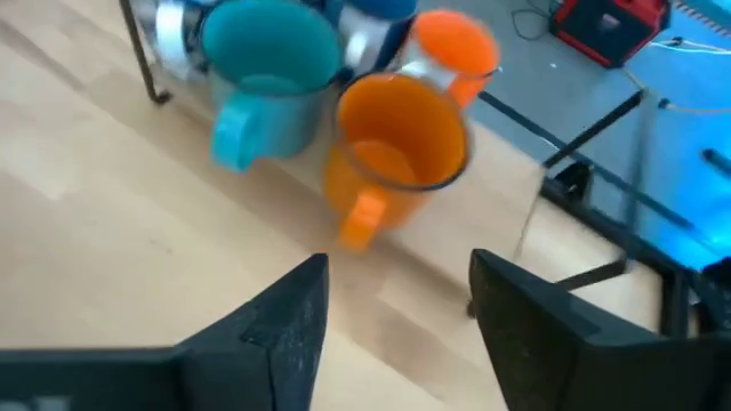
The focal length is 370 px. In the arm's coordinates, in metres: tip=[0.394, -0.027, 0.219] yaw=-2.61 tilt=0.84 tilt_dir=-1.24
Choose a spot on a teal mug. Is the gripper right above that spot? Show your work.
Teal mug: at (268, 80)
Where the gripper would land: (315, 346)
Error right in the picture ≈ -0.062 m
Error up in the picture ≈ 0.210 m
Picture right, in the arm's axes = (cos(yaw), sin(yaw)) = (cos(-2.61), sin(-2.61)) = (-0.862, -0.507)
Picture up, in the arm's axes = (-sin(yaw), cos(yaw)) = (0.507, -0.862)
Move = error right × picture right + error up × picture up = -0.062 × (-0.862, -0.507) + 0.210 × (0.507, -0.862) = (0.160, -0.150) m
Goal = tip + move = (0.394, -0.027) + (0.160, -0.150) = (0.554, -0.177) m
Length of the move = √(0.160² + (-0.150)²) = 0.219 m
Lined up (within 0.02 m)? 0.219 ≥ 0.02, so no
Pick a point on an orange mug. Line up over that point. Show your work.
Orange mug: at (394, 150)
Where the gripper would land: (315, 346)
Error right in the picture ≈ 0.052 m
Error up in the picture ≈ 0.157 m
Picture right, in the arm's axes = (cos(yaw), sin(yaw)) = (cos(-2.61), sin(-2.61)) = (-0.862, -0.507)
Picture up, in the arm's axes = (-sin(yaw), cos(yaw)) = (0.507, -0.862)
Move = error right × picture right + error up × picture up = 0.052 × (-0.862, -0.507) + 0.157 × (0.507, -0.862) = (0.035, -0.162) m
Goal = tip + move = (0.394, -0.027) + (0.035, -0.162) = (0.429, -0.189) m
Length of the move = √(0.035² + (-0.162)²) = 0.166 m
Lined up to begin with (within 0.02 m)? 0.166 ≥ 0.02, so no
